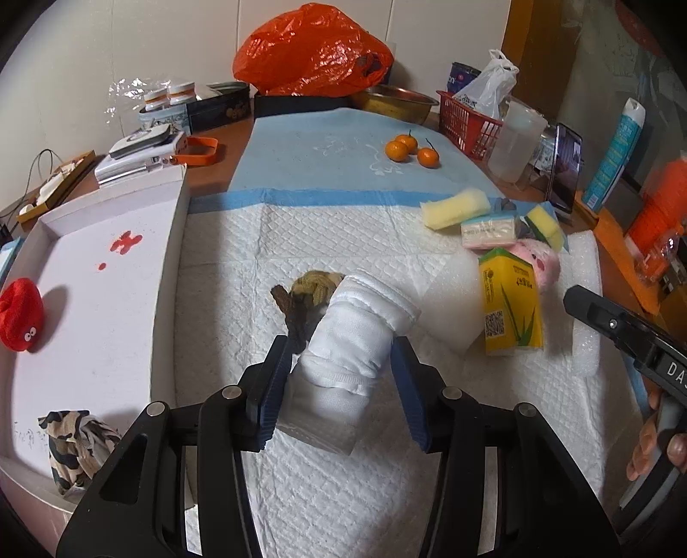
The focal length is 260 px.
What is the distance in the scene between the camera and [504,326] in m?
0.146

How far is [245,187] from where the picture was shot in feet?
0.900

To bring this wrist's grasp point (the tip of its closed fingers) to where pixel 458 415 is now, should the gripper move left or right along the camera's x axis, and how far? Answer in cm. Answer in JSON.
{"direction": "right", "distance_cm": 3.5}

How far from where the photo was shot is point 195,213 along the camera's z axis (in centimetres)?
23.9

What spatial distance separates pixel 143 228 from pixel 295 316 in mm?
204

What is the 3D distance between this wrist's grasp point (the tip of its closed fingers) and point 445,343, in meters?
0.089

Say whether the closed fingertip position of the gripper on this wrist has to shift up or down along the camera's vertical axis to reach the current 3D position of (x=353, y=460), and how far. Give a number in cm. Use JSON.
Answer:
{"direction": "down", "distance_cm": 6.6}

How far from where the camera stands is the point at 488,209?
21.3 centimetres

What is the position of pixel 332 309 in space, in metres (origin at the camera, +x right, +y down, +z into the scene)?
(-0.004, 0.013, 0.122)

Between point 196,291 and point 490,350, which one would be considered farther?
point 196,291

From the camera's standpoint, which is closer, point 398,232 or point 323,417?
point 323,417

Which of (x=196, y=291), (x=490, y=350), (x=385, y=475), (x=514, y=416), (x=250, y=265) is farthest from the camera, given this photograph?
(x=250, y=265)

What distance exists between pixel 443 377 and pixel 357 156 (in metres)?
0.318

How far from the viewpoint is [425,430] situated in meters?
0.066

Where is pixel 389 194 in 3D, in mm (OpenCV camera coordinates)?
(57, -100, 292)

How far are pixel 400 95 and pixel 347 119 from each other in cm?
20.7

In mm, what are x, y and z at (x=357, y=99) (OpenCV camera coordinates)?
(34, -347, 421)

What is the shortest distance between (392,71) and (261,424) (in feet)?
2.693

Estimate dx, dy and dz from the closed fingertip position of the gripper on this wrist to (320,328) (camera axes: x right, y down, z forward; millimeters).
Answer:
(-8, -14, -14)

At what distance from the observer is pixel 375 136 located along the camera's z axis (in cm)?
41.5

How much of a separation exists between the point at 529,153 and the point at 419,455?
1.548 ft

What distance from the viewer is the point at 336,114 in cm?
41.4

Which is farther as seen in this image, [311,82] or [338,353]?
[311,82]

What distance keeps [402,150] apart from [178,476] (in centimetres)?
40.5

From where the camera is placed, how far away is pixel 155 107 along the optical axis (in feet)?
1.122

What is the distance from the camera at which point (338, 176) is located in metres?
0.307

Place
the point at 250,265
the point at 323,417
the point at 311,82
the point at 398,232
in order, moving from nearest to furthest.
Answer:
the point at 323,417, the point at 250,265, the point at 398,232, the point at 311,82
